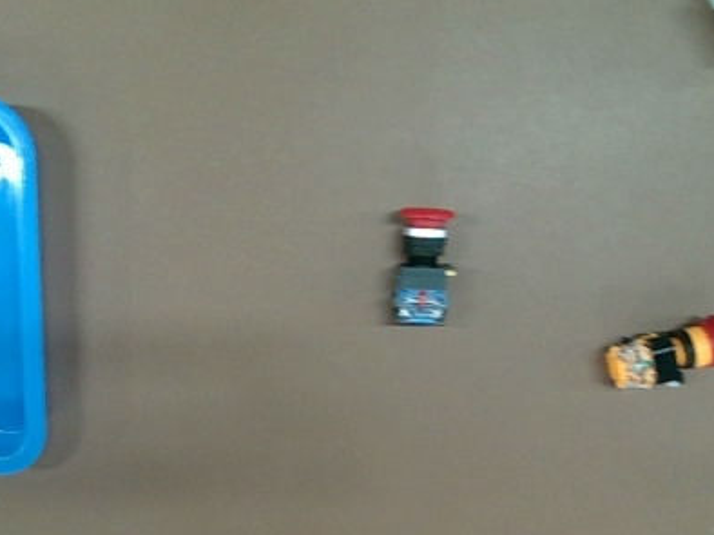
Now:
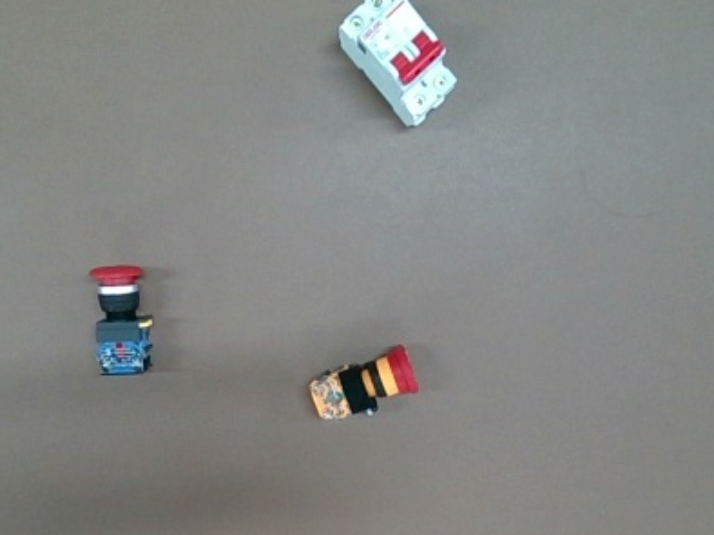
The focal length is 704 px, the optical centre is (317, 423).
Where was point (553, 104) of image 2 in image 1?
out of view
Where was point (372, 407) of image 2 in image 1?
[677, 378]
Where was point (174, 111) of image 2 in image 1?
[509, 44]
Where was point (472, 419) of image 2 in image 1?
out of view
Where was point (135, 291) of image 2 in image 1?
[444, 236]
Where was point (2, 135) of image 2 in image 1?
[317, 56]
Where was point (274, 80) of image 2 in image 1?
[622, 18]
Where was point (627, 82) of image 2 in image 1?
out of view
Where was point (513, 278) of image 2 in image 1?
out of view
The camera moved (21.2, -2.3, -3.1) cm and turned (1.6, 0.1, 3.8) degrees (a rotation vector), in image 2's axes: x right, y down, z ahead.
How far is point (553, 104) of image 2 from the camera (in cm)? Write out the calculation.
Same point in image 1: out of view, so can't triangulate
Depth by eye ≈ 49.5 cm
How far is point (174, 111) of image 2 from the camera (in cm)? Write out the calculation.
Same point in image 1: (509, 44)
Lens distortion: small
Without the rotation = (509, 44) rotated by (-1.6, -0.1, -3.8) degrees = (480, 58)
Disparity in x = 480 − 174 = 306 px
Pixels from centre = 480 − 317 = 163 px
Depth = (focal length × move right − pixels from centre × move ahead) ÷ disparity = (704 × 21.2 − 163 × (-3.1)) ÷ 306 = (14924.8 − (-505.3)) ÷ 306 = 15430.1 ÷ 306 = 50.4 cm
